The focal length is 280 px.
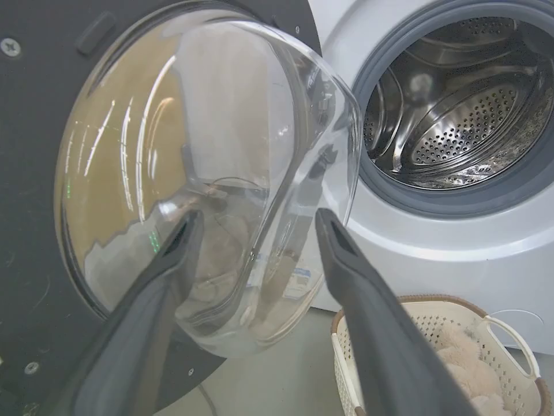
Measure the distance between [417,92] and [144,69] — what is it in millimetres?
770

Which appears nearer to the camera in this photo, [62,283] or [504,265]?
[62,283]

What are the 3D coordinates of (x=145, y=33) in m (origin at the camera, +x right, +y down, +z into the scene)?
(-0.084, -0.111, 0.170)

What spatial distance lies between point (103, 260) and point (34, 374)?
0.08m

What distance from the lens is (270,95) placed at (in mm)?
195

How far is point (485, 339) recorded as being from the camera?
52.1cm

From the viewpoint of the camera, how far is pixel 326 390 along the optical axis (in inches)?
22.49

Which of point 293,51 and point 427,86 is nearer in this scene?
point 293,51

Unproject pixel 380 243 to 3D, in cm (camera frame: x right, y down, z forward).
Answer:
(19.9, 6.9, 55.6)

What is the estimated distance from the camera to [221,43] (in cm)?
18.4

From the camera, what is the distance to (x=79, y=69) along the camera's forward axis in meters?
0.15

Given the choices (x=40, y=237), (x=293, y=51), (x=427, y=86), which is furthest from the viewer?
(x=427, y=86)

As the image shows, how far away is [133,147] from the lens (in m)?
0.17

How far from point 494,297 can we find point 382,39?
513 millimetres

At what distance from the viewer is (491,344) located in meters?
0.51

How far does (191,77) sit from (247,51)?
0.139ft

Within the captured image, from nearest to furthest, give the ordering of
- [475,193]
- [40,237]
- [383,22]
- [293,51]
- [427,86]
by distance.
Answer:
[40,237], [293,51], [383,22], [475,193], [427,86]

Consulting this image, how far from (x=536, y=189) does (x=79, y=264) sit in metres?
0.60

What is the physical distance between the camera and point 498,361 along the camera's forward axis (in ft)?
1.61

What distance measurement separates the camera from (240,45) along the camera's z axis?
0.19 m

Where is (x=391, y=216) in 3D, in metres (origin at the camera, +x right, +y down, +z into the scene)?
(0.214, 0.017, 0.537)

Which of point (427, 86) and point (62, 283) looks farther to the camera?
point (427, 86)

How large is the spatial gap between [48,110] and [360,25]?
410 mm
